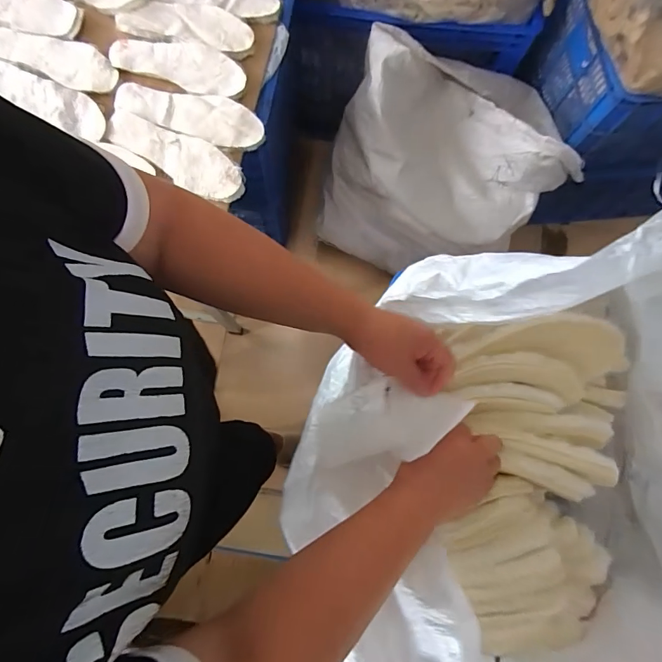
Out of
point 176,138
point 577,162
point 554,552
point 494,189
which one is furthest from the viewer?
point 494,189

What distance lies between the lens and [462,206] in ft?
3.517

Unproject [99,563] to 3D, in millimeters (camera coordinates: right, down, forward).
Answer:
(-121, 121, 221)

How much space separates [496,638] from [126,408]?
48.0 centimetres

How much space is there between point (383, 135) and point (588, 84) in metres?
0.486

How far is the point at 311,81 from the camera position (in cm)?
117.7

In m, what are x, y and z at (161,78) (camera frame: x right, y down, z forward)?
(-0.321, -0.479, 0.790)

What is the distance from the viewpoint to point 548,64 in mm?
1112

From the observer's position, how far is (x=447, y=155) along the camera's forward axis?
1.023 m

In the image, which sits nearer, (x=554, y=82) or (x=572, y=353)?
(x=572, y=353)

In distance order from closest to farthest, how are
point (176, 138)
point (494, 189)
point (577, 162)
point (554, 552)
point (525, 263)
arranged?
point (525, 263), point (554, 552), point (176, 138), point (577, 162), point (494, 189)

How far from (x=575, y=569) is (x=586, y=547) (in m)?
0.034

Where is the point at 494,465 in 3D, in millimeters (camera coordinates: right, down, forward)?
(172, 142, 445)

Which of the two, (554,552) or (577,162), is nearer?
(554,552)

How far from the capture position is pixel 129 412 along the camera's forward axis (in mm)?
260

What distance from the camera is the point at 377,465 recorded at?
0.470 metres

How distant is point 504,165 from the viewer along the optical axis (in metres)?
1.000

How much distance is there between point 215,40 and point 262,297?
0.666 meters

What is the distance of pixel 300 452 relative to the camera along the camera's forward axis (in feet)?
1.761

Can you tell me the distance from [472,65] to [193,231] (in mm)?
1012

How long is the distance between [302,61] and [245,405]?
980 mm

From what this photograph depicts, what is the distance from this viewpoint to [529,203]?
100.5 cm

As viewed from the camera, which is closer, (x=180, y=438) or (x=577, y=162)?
(x=180, y=438)
